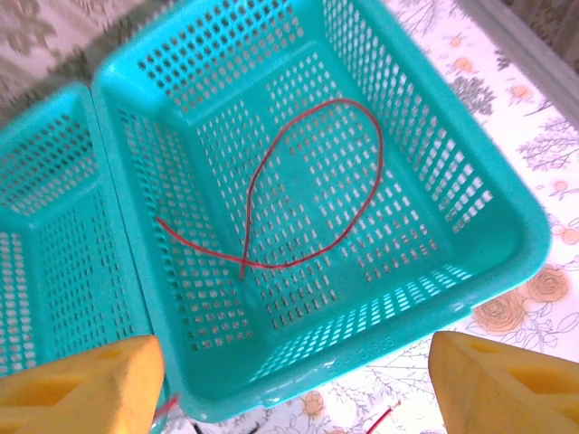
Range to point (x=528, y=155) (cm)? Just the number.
30.1

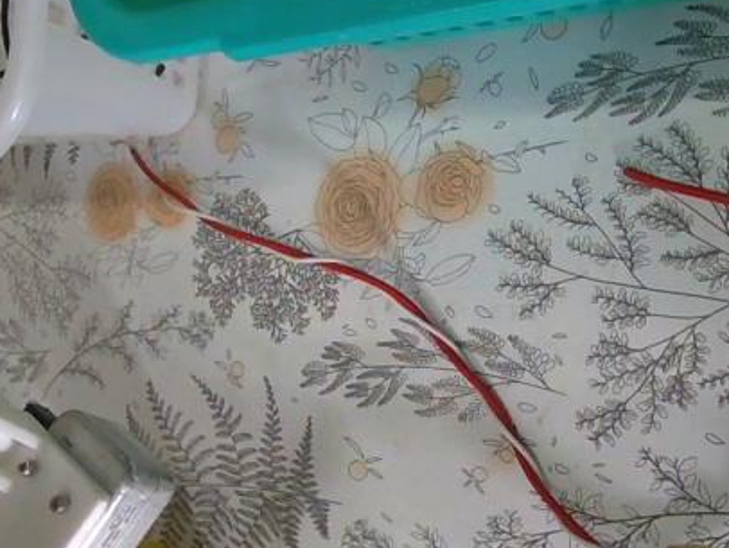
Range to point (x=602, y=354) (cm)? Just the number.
22.4

